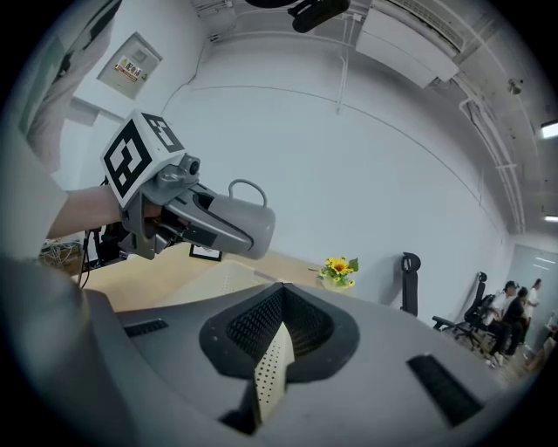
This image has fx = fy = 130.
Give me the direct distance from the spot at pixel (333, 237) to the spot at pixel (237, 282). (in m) Close to 0.81 m.
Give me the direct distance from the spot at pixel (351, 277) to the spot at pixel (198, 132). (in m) Close to 1.96 m.
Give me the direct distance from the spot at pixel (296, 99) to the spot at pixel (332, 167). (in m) Close to 0.72 m.
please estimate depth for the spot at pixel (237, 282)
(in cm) That's 38 cm.
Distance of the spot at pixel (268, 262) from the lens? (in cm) Approximately 80 cm.
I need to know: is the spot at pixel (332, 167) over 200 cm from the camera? no
